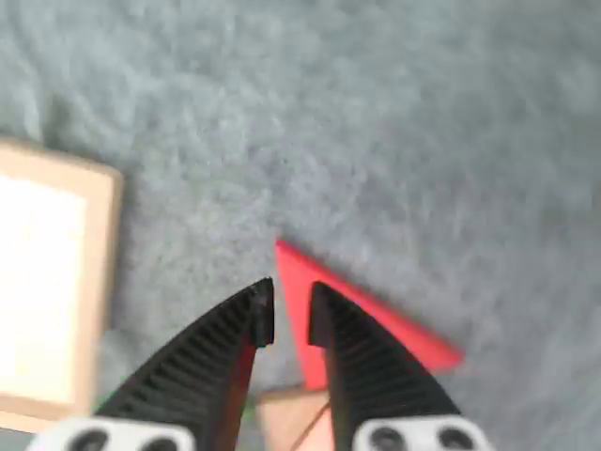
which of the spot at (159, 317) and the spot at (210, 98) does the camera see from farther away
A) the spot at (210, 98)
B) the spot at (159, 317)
B
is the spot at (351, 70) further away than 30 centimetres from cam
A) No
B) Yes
A
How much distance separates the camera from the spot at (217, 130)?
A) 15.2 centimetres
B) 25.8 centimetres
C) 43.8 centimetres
A
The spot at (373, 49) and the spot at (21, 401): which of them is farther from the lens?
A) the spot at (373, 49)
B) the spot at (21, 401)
B
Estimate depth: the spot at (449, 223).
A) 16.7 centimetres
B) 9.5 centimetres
A
